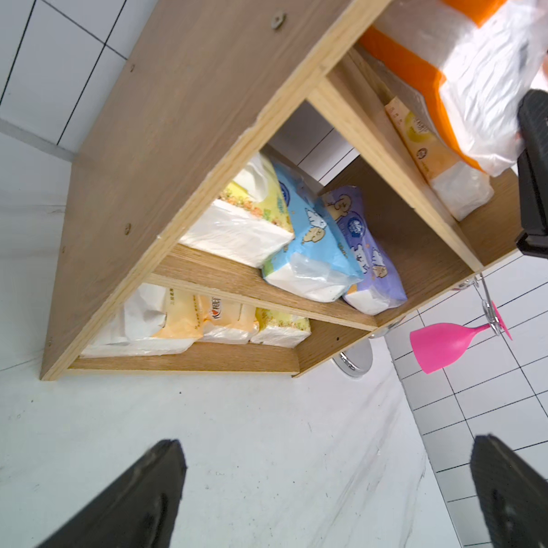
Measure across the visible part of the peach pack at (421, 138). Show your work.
Real size ~ 14.9 cm
Edges: (390, 100), (478, 206)
Size in the image = sqrt((478 - 390)**2 + (206 - 100)**2) = 138 px
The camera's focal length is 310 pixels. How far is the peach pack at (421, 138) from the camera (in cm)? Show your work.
Depth = focal length * real size / size in the image = 310 * 14.9 / 138 = 33.5 cm
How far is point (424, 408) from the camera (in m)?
0.818
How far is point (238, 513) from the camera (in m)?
0.334
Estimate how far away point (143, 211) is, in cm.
19.7
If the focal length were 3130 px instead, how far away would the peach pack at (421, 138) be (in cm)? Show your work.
Depth = focal length * real size / size in the image = 3130 * 14.9 / 138 = 337.9 cm
